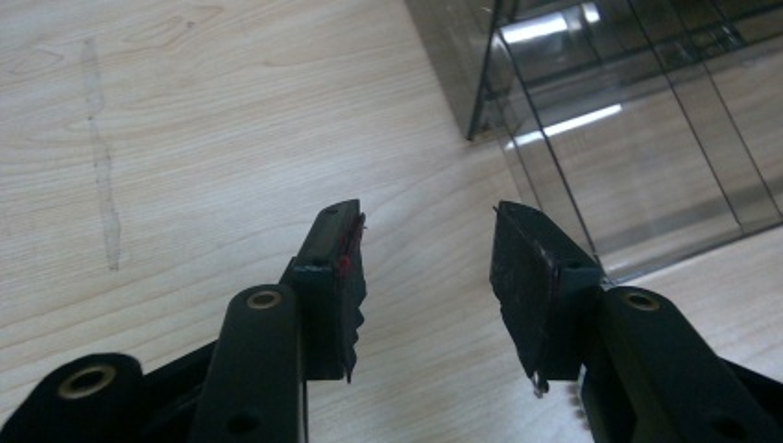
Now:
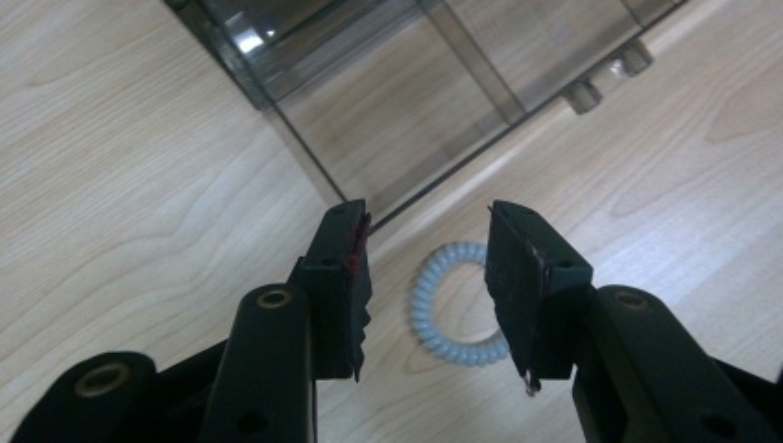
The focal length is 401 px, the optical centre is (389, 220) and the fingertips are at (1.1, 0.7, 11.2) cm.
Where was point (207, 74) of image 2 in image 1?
[423, 95]
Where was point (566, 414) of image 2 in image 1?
out of view
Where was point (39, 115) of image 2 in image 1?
[264, 90]
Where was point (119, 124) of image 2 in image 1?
[331, 116]
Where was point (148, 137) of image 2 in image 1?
[354, 134]
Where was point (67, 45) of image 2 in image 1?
[306, 40]
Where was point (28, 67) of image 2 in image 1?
[268, 49]
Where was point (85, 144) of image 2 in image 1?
[296, 125]
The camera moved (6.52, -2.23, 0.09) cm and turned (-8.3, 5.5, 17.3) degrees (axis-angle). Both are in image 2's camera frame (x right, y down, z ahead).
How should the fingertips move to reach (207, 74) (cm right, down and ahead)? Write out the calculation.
Match in image 1: (423, 95)
Lens distortion: small
With the camera's turn undone = (423, 95) rotated by (8.3, -5.5, -17.3) degrees = (336, 30)
Disparity in x = 336 - 207 = 129 px
Pixels from centre = 336 - 389 = -53 px
Depth = (focal length * move right - pixels from centre * move ahead) / disparity = (401 * 6.52 - (-53) * 0.09) / 129 = (2614.52 - (-4.77)) / 129 = 2619.29 / 129 = 20.3 cm
Right of the camera = (x - centre x) * depth / focal length = (207 - 389) * 20.3 / 401 = -9.2 cm
Down from the camera = (y - centre y) * depth / focal length = (74 - 220) * 20.3 / 401 = -7.4 cm
Offset = (right, down, depth) - fingertips = (-9.2, -7.4, 20.3) - (1.1, 0.7, 11.2) = (-10.3, -8.1, 9.1) cm
Between the fingers? no
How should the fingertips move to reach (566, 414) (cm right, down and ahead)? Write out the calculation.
Match in image 1: out of view, so can't triangulate
Depth: about 17.2 cm
Right of the camera = (x - centre x) * depth / focal length = (566 - 389) * 17.2 / 401 = 7.6 cm
Down from the camera = (y - centre y) * depth / focal length = (414 - 220) * 17.2 / 401 = 8.3 cm
Offset = (right, down, depth) - fingertips = (7.6, 8.3, 17.2) - (1.1, 0.7, 11.2) = (6.5, 7.6, 6.0) cm
Between the fingers? no
